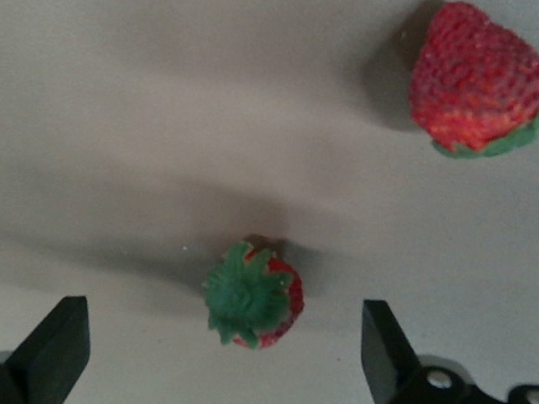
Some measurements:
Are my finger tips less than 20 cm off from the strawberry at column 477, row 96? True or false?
true
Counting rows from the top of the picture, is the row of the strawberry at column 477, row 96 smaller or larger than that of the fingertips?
smaller
